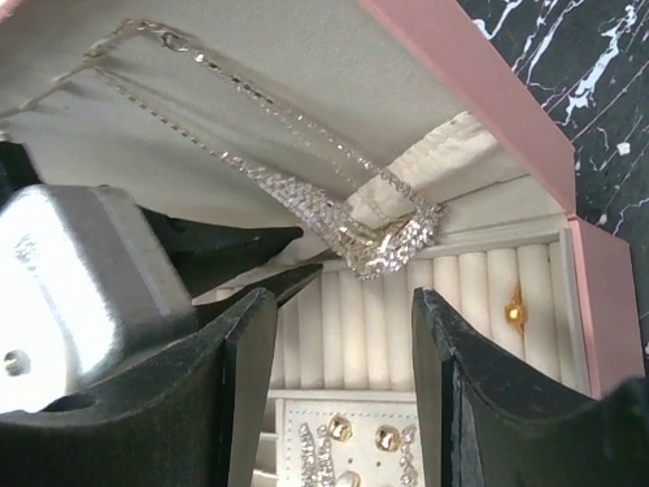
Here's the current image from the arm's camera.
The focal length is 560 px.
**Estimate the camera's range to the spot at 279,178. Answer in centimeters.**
22.7 cm

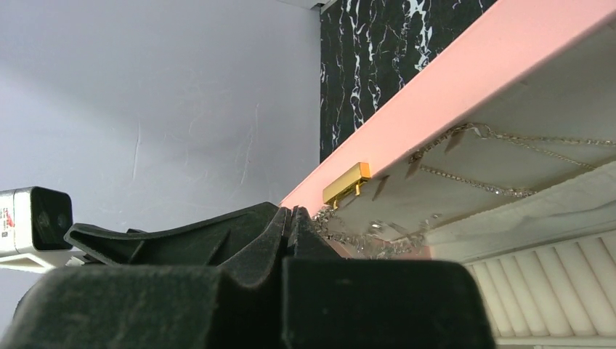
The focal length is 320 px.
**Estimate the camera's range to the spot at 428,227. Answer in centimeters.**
24.2 cm

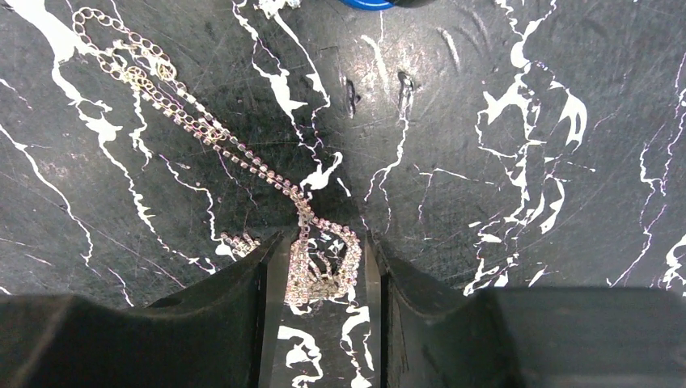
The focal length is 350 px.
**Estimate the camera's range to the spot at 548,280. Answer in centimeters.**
22.0 cm

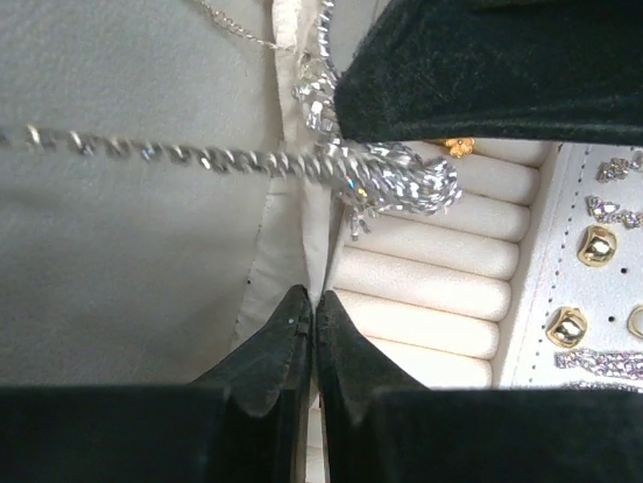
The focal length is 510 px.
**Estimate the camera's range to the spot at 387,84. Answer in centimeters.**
9.6 cm

